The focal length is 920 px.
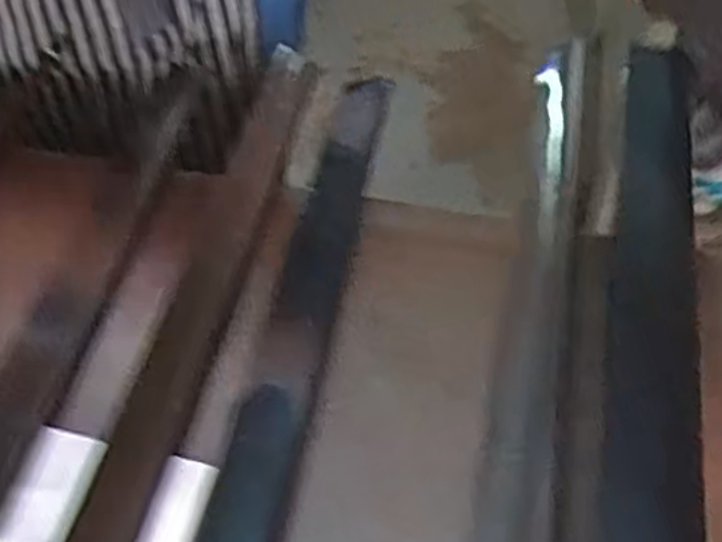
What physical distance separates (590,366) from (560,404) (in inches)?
1.07

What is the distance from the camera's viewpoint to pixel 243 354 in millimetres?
524

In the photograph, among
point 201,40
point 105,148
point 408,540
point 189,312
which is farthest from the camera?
point 105,148

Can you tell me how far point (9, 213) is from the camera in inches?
22.68

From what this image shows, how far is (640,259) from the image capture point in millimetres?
533

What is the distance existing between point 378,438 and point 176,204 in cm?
20.1

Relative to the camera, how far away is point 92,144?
2.752ft

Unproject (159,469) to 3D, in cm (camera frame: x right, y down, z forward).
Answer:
(-10.5, 10.3, 47.1)

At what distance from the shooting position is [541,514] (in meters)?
0.471

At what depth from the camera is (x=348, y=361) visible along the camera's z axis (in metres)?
0.527

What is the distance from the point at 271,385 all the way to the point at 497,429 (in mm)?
127

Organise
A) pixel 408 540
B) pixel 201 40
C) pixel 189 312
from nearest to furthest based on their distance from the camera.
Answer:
pixel 408 540 < pixel 189 312 < pixel 201 40

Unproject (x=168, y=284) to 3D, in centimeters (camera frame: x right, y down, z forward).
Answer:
(-11.7, 0.8, 55.7)

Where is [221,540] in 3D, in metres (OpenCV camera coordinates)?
(-0.069, 0.134, 0.451)

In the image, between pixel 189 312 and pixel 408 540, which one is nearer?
pixel 408 540

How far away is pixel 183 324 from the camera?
0.532m

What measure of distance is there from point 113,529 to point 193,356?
0.110 metres

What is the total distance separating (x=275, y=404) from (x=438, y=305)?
0.385ft

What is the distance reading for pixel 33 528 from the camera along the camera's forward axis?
1.448 feet

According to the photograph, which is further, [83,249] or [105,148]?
[105,148]

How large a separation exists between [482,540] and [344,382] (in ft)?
0.374

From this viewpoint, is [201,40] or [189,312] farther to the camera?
[201,40]

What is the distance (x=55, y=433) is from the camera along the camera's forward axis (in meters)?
0.482
